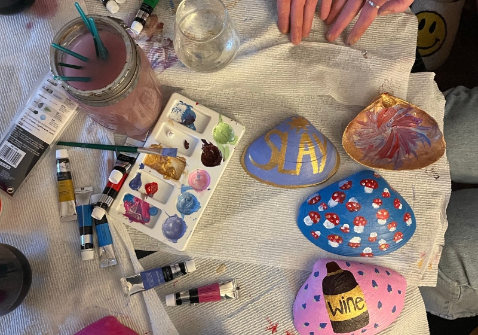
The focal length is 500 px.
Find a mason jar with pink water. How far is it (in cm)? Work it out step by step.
Pixel: (109, 77)
Endpoints: (66, 24), (150, 126)
Size in the image = √((150 − 66)² + (126 − 24)²) = 132 px
Actual size ≈ 13.8 cm
Depth = focal length × actual size / size in the image = 500 × 13.8 / 132 = 52.3 cm
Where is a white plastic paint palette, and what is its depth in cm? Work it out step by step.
Pixel: (190, 185)
Endpoints: (144, 232), (211, 110)
Size in the image = √((211 − 144)² + (232 − 110)²) = 139 px
Actual size ≈ 18.3 cm
Depth = focal length × actual size / size in the image = 500 × 18.3 / 139 = 65.8 cm
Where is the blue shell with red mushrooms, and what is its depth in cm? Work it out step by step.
Pixel: (358, 216)
Endpoints: (298, 216), (414, 218)
Size in the image = √((414 − 298)² + (218 − 216)²) = 116 px
Actual size ≈ 15.1 cm
Depth = focal length × actual size / size in the image = 500 × 15.1 / 116 = 65.1 cm
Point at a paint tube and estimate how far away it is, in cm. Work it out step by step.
Pixel: (85, 221)
Endpoints: (82, 187), (88, 259)
Size in the image = √((88 − 82)² + (259 − 187)²) = 72 px
Actual size ≈ 9.3 cm
Depth = focal length × actual size / size in the image = 500 × 9.3 / 72 = 64.6 cm
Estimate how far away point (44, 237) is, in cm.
63.9
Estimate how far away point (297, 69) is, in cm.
66.0
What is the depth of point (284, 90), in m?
0.67
